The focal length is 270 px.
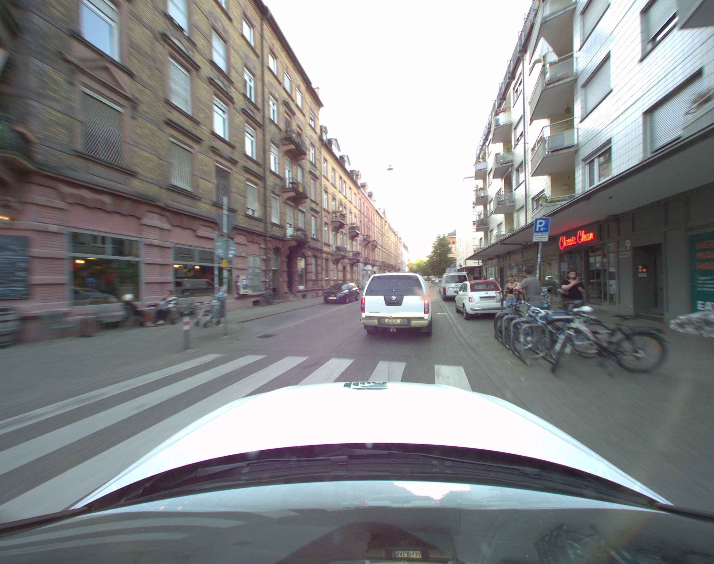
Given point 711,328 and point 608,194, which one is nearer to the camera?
point 711,328

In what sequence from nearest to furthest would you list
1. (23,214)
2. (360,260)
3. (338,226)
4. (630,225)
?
(23,214) → (630,225) → (338,226) → (360,260)

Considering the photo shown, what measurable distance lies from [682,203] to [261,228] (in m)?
17.5

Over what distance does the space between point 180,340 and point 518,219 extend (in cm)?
1961

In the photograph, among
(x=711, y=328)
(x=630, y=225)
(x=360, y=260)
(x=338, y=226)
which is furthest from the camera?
(x=360, y=260)

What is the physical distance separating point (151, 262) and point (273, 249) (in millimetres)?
8146

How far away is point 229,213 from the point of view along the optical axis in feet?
26.3

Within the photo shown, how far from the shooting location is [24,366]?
16.6ft

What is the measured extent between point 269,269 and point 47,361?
1208 cm

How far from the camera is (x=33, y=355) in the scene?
5717 millimetres

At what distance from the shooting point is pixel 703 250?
6248 mm

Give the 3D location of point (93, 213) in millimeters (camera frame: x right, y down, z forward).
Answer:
(-8307, -2061, 8259)

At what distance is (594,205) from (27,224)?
15893 mm

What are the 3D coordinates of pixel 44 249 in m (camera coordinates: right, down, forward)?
(-8.48, -0.80, 7.14)

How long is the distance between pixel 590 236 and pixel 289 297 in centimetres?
1709

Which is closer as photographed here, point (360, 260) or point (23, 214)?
point (23, 214)

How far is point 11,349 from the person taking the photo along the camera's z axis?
20.2 feet

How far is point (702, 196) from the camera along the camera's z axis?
20.5ft

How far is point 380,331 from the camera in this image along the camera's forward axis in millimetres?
7517

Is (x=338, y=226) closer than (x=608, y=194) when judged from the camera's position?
No

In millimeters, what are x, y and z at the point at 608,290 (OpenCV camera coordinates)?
(8861, 370, 9615)

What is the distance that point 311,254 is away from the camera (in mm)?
23937

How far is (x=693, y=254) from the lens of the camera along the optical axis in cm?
646
